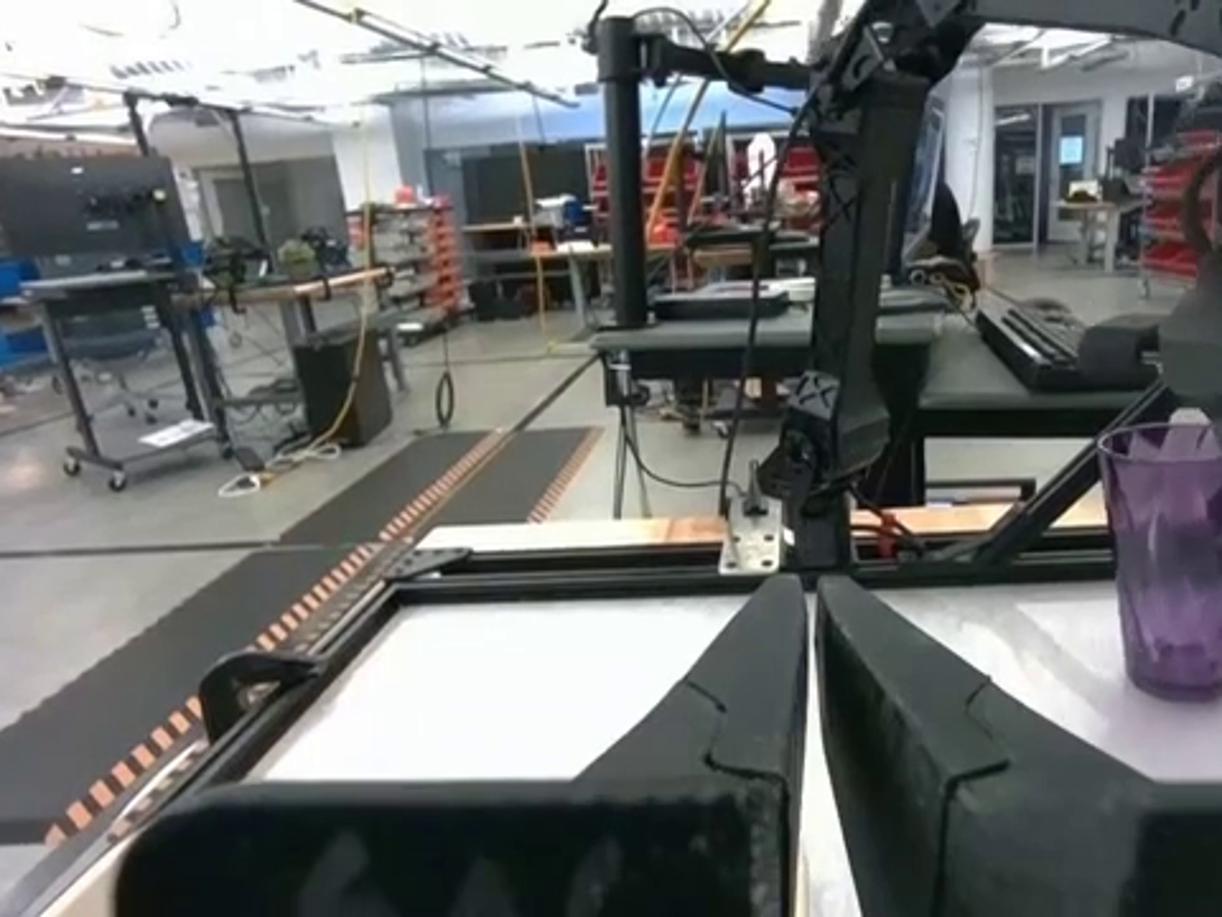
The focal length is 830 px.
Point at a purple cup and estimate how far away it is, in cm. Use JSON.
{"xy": [1179, 551], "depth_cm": 48.7}
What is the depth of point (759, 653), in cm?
8.0
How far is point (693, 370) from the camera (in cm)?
113.0
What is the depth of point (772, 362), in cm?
105.7
